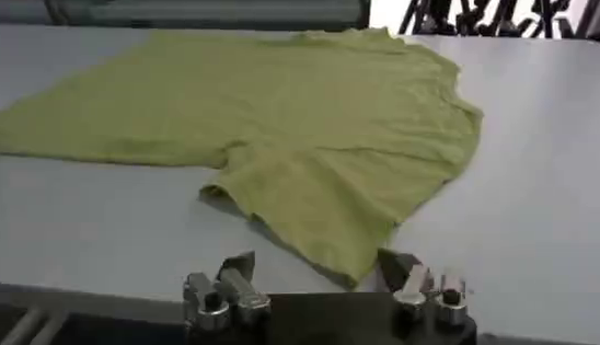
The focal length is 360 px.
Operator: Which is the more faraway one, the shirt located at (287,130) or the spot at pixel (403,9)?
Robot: spot at pixel (403,9)
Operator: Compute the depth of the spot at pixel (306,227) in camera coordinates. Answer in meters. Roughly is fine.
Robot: 0.26
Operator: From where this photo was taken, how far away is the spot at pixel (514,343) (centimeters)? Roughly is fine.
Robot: 19
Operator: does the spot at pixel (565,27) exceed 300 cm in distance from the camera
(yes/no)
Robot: no
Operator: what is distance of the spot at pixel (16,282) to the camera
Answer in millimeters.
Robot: 227
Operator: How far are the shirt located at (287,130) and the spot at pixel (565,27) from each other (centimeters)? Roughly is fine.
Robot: 148
